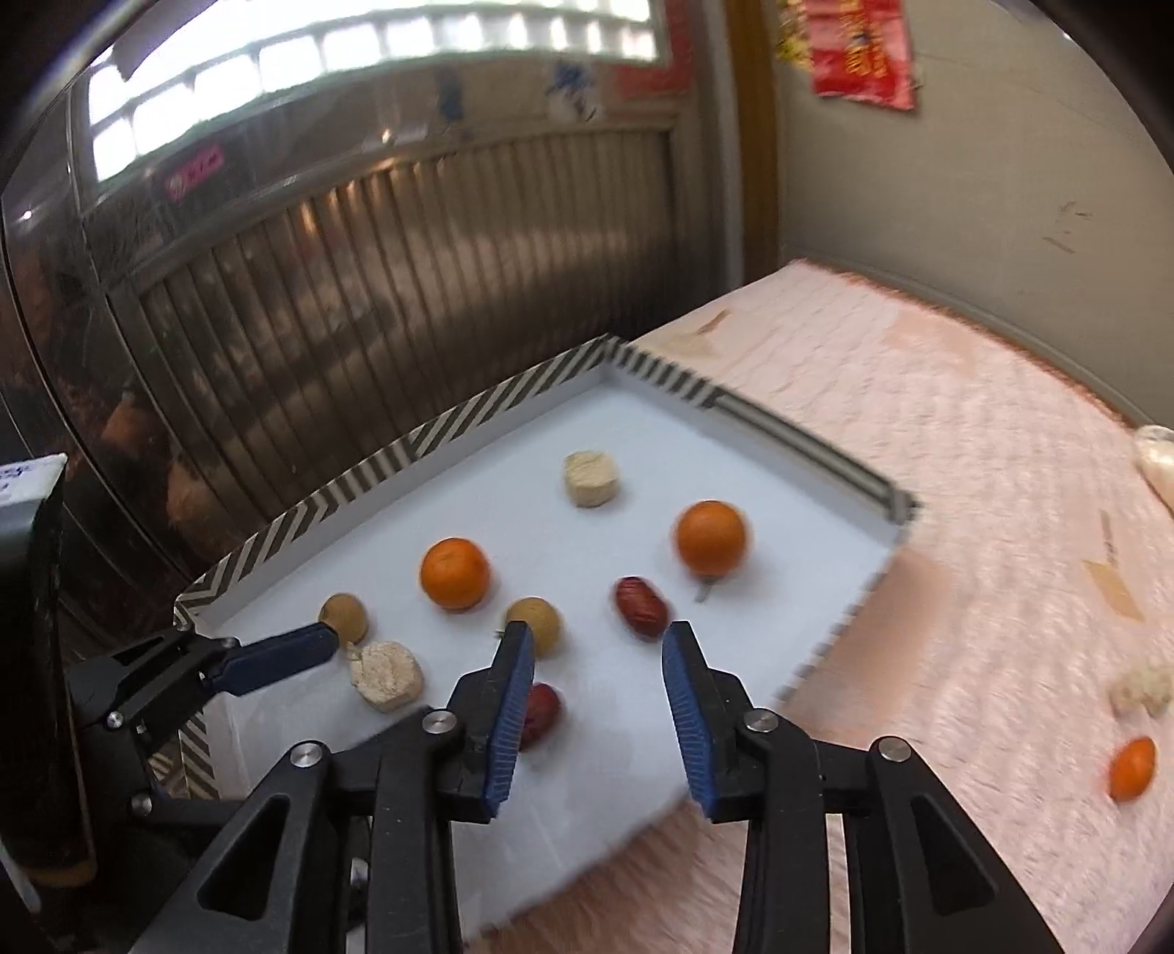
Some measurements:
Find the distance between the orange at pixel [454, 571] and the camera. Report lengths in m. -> 0.183 metres
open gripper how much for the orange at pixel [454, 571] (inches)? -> 1.2 inches
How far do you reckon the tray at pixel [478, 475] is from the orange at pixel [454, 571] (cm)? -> 9.1 centimetres
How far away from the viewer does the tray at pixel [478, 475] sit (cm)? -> 26.0 centimetres
